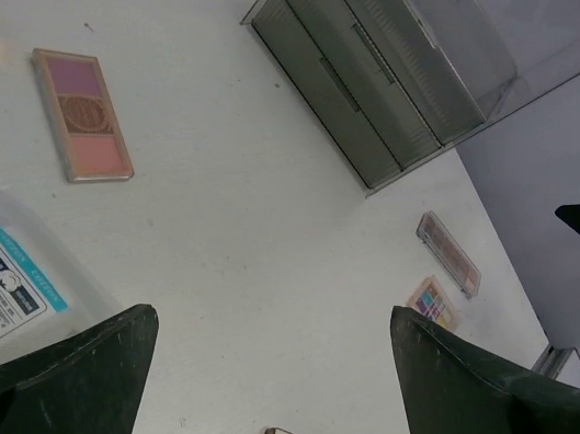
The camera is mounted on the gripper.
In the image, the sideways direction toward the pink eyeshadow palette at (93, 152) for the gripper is left.
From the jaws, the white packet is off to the left as seen in the photo.
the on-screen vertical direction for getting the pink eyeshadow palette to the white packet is down
